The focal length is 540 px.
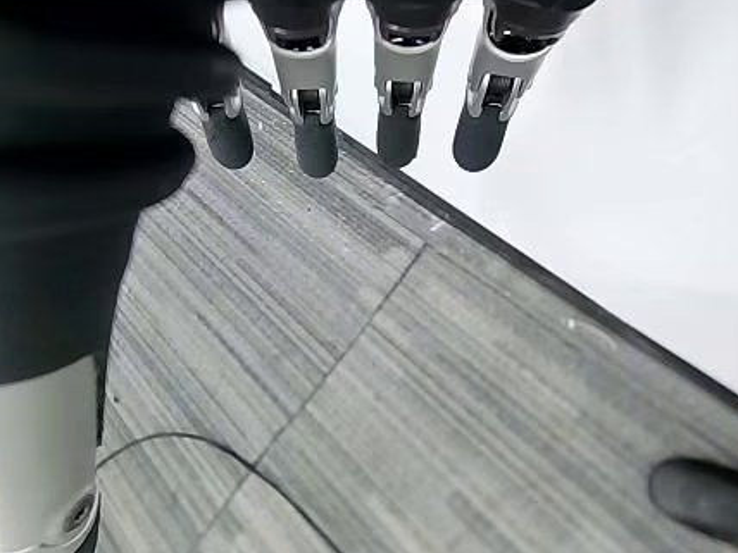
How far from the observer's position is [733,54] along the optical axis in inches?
14.83

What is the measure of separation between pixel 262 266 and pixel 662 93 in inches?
21.71

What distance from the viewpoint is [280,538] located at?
0.709 metres

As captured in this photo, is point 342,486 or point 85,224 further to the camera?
point 342,486

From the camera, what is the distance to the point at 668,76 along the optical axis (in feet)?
1.357

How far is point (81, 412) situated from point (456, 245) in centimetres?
65.0

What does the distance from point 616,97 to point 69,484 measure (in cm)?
46.7

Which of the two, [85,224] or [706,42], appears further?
[706,42]

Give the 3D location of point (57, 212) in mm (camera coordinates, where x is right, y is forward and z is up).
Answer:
(-36, 58, 7)

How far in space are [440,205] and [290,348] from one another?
0.935 ft

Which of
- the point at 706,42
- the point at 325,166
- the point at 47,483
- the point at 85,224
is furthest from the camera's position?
the point at 706,42

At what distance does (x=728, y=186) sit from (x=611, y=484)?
1.053ft

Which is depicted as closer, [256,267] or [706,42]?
[706,42]

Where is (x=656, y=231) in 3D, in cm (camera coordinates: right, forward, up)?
(24.8, 52.1, 3.9)

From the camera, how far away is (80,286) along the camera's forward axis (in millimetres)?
69

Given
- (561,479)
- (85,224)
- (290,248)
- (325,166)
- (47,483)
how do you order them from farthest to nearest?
(290,248)
(561,479)
(325,166)
(47,483)
(85,224)

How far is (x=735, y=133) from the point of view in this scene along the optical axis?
1.348 ft

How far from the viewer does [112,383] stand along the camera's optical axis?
2.890ft

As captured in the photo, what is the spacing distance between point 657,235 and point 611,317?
0.456ft

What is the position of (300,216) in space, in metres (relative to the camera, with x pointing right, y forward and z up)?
(-0.103, 0.814, 0.091)

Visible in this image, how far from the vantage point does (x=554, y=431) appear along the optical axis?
62.7cm

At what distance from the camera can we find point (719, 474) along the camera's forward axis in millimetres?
573

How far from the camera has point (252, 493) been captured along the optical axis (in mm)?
737
